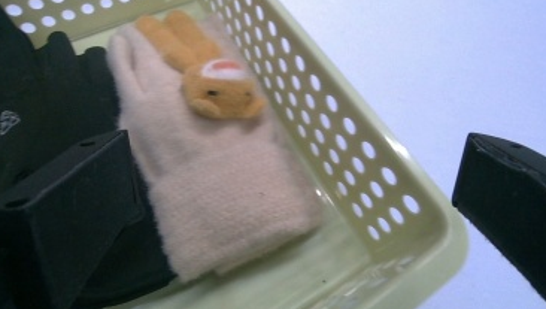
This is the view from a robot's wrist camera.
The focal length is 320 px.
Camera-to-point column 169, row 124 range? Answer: About 17.1 centimeters.
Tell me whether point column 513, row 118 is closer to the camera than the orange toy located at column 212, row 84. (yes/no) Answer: No.
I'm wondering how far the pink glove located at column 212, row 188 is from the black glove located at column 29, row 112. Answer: About 12.2 centimeters.
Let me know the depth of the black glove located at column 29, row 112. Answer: About 18.7 centimeters.
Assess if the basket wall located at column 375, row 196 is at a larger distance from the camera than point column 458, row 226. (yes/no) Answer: Yes.
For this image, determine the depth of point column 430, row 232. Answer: About 13.2 centimeters.
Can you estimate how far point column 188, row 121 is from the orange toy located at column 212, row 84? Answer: About 2.3 centimeters.
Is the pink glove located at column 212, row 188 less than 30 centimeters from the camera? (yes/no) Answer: Yes.
